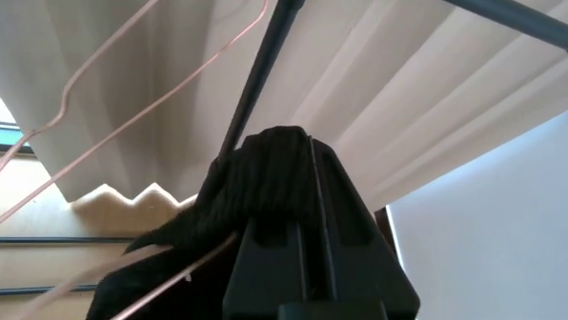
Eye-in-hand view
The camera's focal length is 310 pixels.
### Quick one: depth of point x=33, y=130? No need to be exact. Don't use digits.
Twenty-nine inches.

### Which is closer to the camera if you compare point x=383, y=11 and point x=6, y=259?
Point x=383, y=11.

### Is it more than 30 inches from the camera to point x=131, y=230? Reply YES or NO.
YES.

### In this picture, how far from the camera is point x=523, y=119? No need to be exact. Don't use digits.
Thirty-five inches.

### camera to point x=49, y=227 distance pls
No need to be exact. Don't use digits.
Forty-one inches.

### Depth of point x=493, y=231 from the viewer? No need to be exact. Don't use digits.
Forty-two inches.

